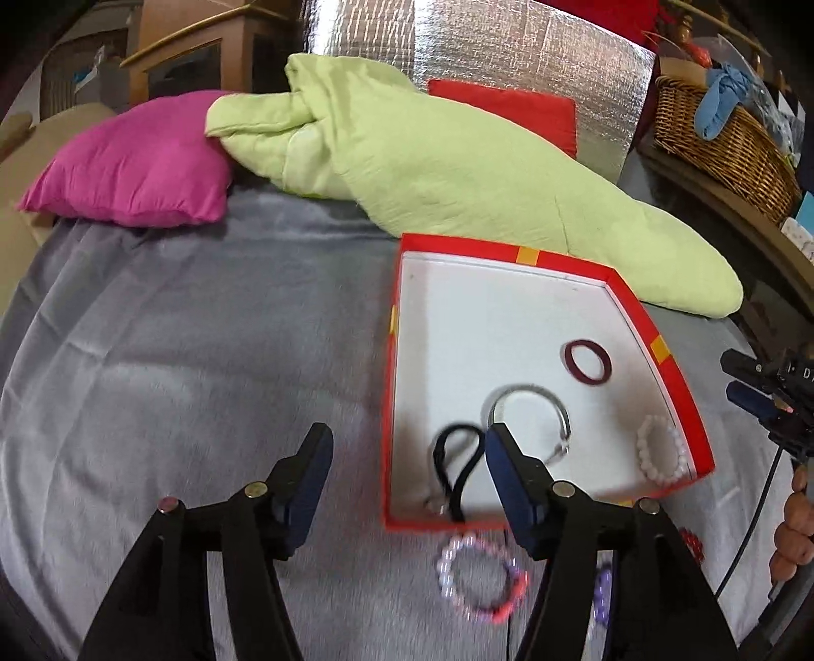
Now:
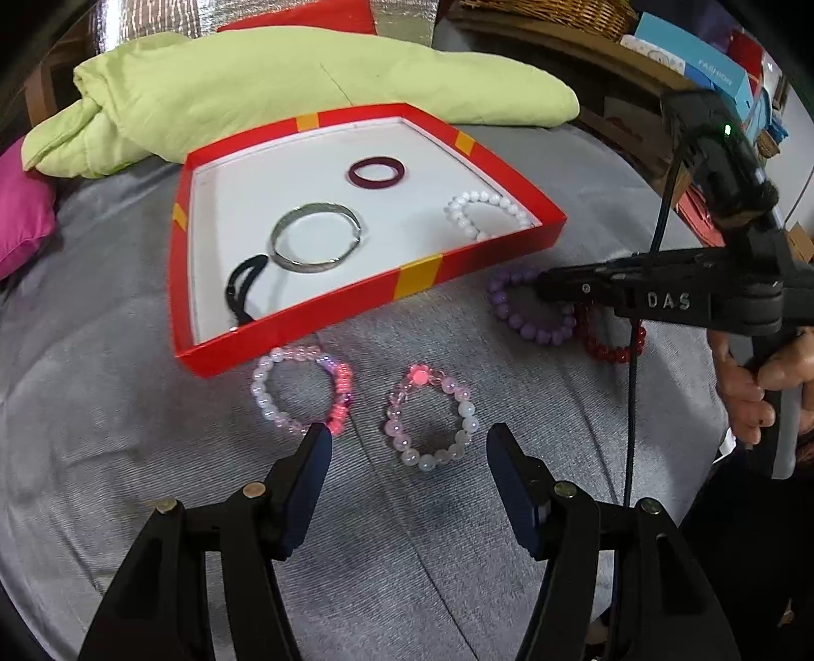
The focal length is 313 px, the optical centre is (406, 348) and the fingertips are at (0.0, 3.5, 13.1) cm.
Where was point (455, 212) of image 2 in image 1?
[641, 439]
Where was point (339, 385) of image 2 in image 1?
[516, 590]
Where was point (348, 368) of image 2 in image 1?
[526, 577]
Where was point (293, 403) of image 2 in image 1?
[468, 586]
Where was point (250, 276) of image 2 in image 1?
[473, 459]
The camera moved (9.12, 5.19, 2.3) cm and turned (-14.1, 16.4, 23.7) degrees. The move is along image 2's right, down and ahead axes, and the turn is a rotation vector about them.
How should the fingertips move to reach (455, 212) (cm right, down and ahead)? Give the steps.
Same point in image 1: (641, 439)
Lens distortion: too large to triangulate
Depth ≈ 21.1 cm
Right of the camera ≈ 3.6 cm
Down from the camera ≈ -9.9 cm
From the fingertips = (right, down, depth) − fingertips = (3.6, -9.9, 21.1) − (0.0, 3.5, 13.1) = (3.6, -13.4, 8.0) cm
Would closing now pinch that exact spot? no
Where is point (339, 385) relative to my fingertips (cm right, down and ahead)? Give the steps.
Same point in image 1: (516, 590)
Lens distortion: too large to triangulate
Depth ≈ 14.3 cm
Right of the camera = (x − centre x) × depth / focal length = (339 − 406) × 14.3 / 313 = -3.1 cm
Down from the camera = (y − centre y) × depth / focal length = (385 − 348) × 14.3 / 313 = 1.7 cm
From the fingertips = (right, down, depth) − fingertips = (-3.1, 1.7, 14.3) − (0.0, 3.5, 13.1) = (-3.1, -1.8, 1.2) cm
Would closing now pinch that exact spot? no
